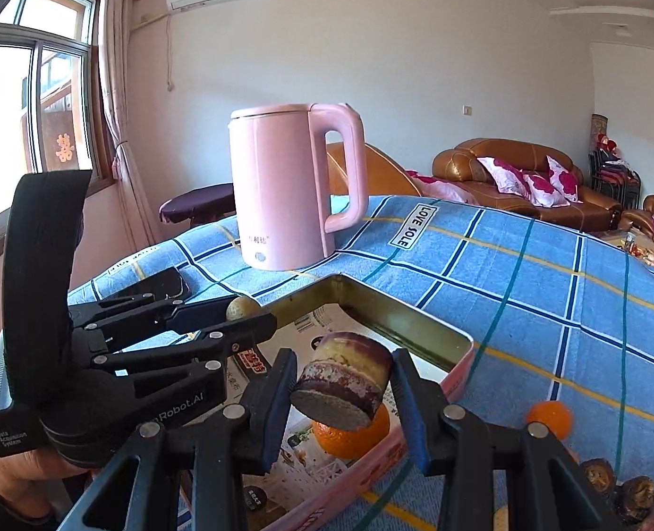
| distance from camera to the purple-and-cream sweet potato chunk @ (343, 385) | 9 cm. |
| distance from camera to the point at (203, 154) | 198 cm. |
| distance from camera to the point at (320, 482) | 14 cm. |
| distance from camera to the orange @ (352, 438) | 14 cm. |
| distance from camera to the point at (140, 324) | 15 cm. |
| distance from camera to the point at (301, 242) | 38 cm. |
